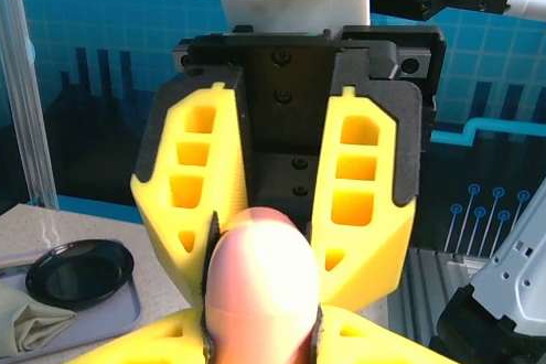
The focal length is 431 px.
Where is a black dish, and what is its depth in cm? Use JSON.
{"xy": [79, 272], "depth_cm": 63.6}
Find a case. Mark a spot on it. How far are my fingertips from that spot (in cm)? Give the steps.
Where the fingertips would meet: at (260, 336), depth ~ 9.3 cm
Case: at (259, 321), depth ~ 7.1 cm
Forward = object depth - fingertip depth = 7.1 - 9.3 = -2.2 cm
Right of the fingertips ~ 0.0 cm
Down from the fingertips ~ -1.1 cm
Straight-line distance = sqrt(forward**2 + right**2 + down**2) = sqrt((-2.2)**2 + 0.0**2 + (-1.1)**2) = 2.5 cm
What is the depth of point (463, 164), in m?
0.669
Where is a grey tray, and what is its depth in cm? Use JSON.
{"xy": [112, 315], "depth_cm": 57.6}
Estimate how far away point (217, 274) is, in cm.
7.6
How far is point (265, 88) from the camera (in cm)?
15.2
